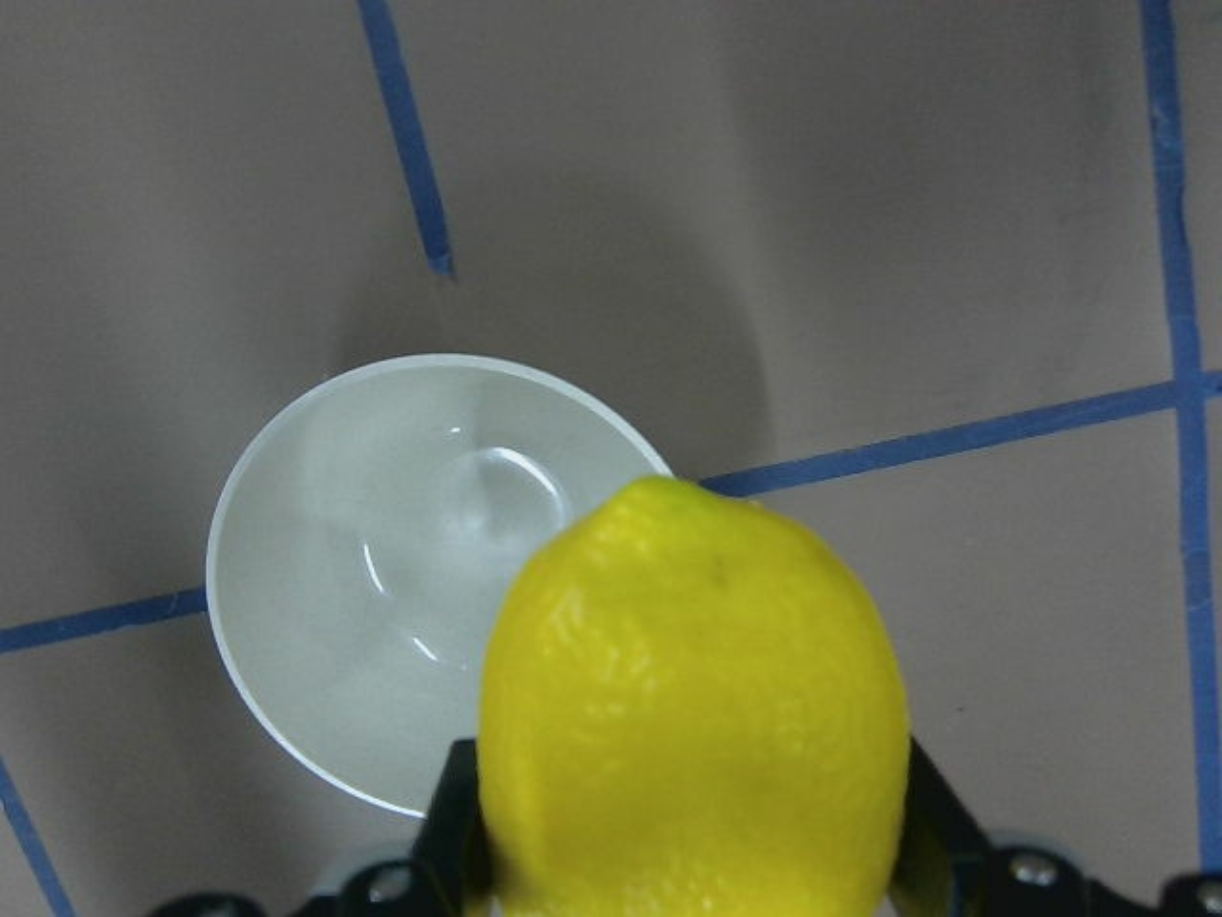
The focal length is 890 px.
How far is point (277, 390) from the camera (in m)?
0.32
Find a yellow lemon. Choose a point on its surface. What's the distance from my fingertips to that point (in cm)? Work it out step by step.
Where the fingertips would meet: pixel (680, 778), depth: about 16.0 cm
Yellow lemon: pixel (694, 711), depth: about 12.8 cm
Forward = object depth - fingertip depth = 12.8 - 16.0 = -3.2 cm
Right of the fingertips: about 0.0 cm
Down from the fingertips: about -2.1 cm
Distance = sqrt(forward^2 + right^2 + down^2) = sqrt((-3.2)^2 + 0.0^2 + (-2.1)^2) = 3.8 cm
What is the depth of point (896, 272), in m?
0.30
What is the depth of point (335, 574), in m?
0.31
